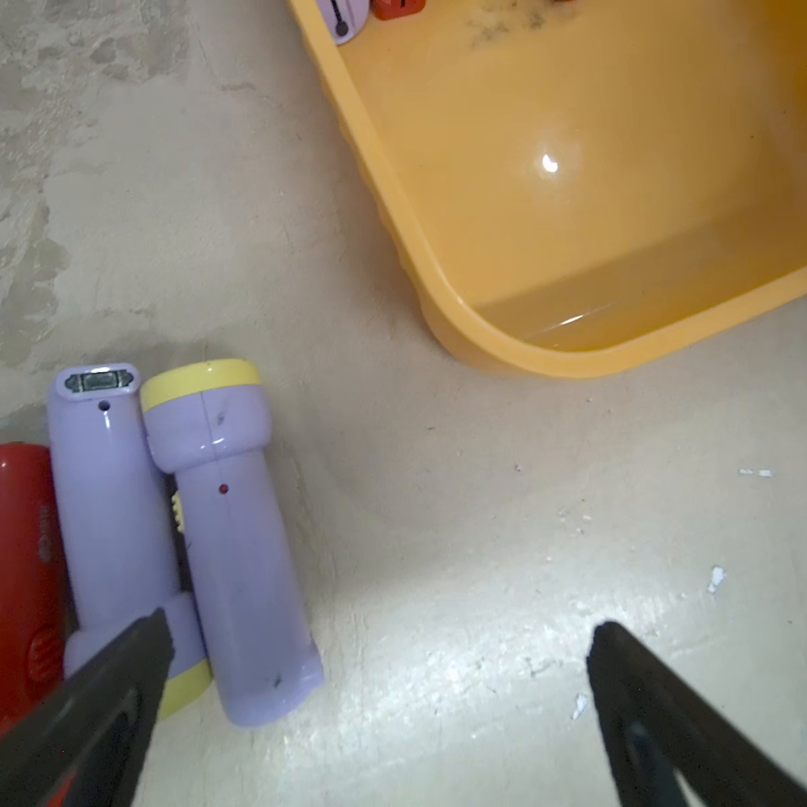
What's the actual width across the lilac flashlight at [208, 424]? Reply in plain English.
Around 3.4 centimeters, I'd say.
Find the depth of the lilac flashlight at [208, 424]. Reply in plain English.
15.7 centimeters.
